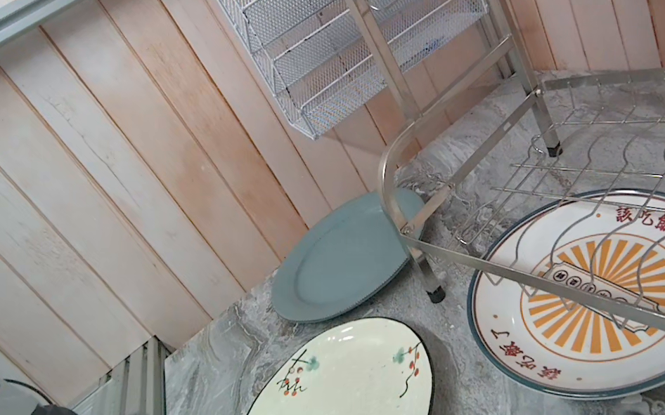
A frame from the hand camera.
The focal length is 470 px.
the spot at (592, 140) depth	20.8 in
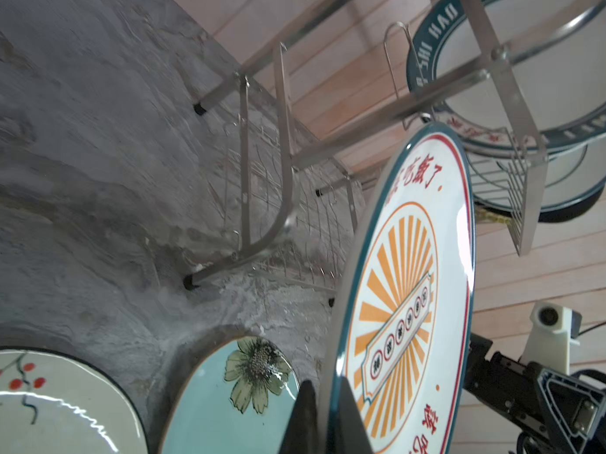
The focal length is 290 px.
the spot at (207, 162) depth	15.8 in
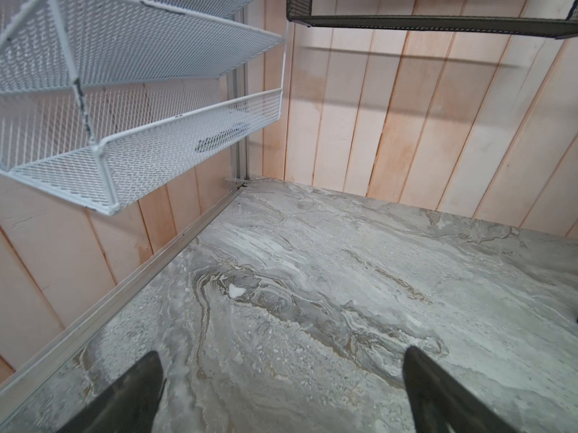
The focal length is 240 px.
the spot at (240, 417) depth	7.2 in
